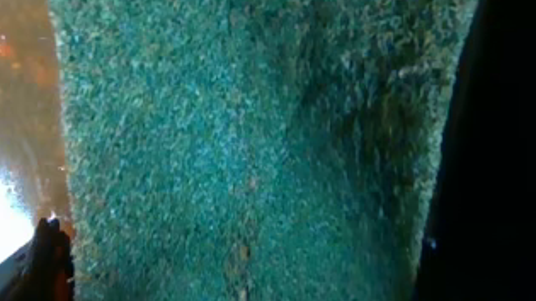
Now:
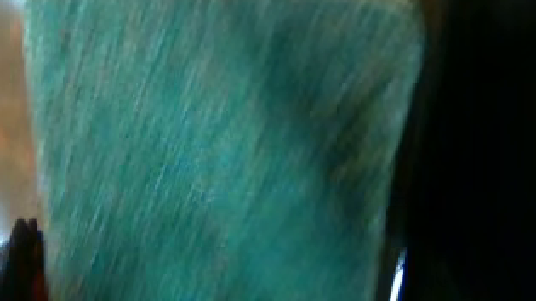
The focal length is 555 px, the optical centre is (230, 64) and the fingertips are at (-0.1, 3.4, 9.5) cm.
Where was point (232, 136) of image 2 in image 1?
[273, 38]
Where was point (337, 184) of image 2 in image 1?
[394, 88]
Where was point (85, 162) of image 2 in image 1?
[109, 61]
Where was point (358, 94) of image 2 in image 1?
out of view
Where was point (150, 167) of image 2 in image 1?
[182, 70]
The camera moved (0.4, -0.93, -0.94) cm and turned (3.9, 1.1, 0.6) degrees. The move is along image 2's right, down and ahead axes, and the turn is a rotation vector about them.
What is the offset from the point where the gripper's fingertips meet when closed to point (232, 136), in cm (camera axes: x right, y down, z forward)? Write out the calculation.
Same point in image 1: (273, 38)
Lens distortion: small
Without the rotation = (273, 38) rotated by (-3.9, -1.1, -0.6) degrees = (262, 75)
Shift in y = 75 - 136 = -61 px
Pixels from centre = 75 - 64 = 11 px
Depth = (focal length * move down - pixels from centre * move ahead) / shift = (555 * (-0.93) - 11 * (-0.94)) / (-61) = (-516.15 - (-10.34)) / (-61) = -505.81 / (-61) = 8.3 cm
Right of the camera = (x - centre x) * depth / focal length = (232 - 230) * 8.3 / 555 = 0.0 cm
Down from the camera = (y - centre y) * depth / focal length = (136 - 64) * 8.3 / 555 = 1.1 cm
From the fingertips = (right, down, depth) - fingertips = (0.0, 1.1, 8.3) - (-0.1, 3.4, 9.5) = (0.1, -2.3, -1.2) cm
Between the fingers? no
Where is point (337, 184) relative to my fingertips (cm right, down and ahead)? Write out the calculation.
Same point in image 1: (394, 88)
Lens distortion: small
Without the rotation = (394, 88) rotated by (-3.9, -1.1, -0.6) degrees = (384, 124)
Shift in y = 124 - 184 = -60 px
Pixels from centre = 124 - 64 = 60 px
Depth = (focal length * move down - pixels from centre * move ahead) / shift = (555 * (-0.93) - 60 * (-0.94)) / (-60) = (-516.15 - (-56.4)) / (-60) = -459.75 / (-60) = 7.7 cm
Right of the camera = (x - centre x) * depth / focal length = (337 - 230) * 7.7 / 555 = 1.5 cm
Down from the camera = (y - centre y) * depth / focal length = (184 - 64) * 7.7 / 555 = 1.7 cm
From the fingertips = (right, down, depth) - fingertips = (1.5, 1.7, 7.7) - (-0.1, 3.4, 9.5) = (1.6, -1.7, -1.8) cm
Between the fingers? no
